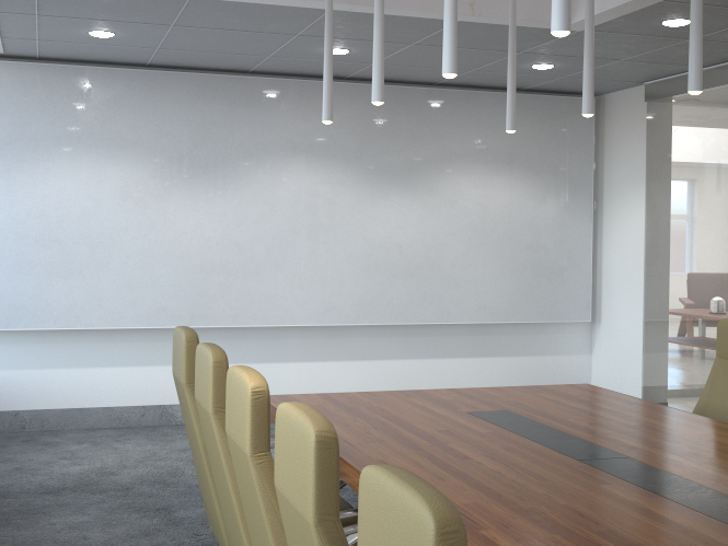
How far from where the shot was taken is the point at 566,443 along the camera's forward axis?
4763 mm

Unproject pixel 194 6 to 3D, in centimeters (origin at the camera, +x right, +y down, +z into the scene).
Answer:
(-120, -189, 680)

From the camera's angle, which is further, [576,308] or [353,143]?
[576,308]

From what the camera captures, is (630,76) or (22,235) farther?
(630,76)

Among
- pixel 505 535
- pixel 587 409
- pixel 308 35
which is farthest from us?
pixel 308 35

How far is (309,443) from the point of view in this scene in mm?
2551

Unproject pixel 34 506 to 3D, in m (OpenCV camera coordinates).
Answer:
(-2.26, 1.60, 6.68)

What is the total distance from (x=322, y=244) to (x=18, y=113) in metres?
3.15

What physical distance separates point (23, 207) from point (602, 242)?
6115mm

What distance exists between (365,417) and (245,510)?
1.71m

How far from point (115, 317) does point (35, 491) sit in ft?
7.95

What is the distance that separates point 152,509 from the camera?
6.66 meters

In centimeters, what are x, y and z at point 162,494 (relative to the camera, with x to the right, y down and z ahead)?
(-146, 160, 705)

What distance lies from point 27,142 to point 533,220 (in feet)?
17.2

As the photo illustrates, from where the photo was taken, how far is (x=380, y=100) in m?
5.36

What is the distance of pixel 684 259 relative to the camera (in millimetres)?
9411

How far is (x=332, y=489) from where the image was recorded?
2.54 m

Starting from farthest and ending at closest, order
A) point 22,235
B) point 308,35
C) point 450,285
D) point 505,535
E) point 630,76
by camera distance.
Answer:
point 450,285
point 630,76
point 22,235
point 308,35
point 505,535

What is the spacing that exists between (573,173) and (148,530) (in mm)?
6374

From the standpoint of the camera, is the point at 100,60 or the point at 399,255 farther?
the point at 399,255

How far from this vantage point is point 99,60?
9038 millimetres

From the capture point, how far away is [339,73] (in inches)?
379

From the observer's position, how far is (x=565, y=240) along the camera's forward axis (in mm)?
10652
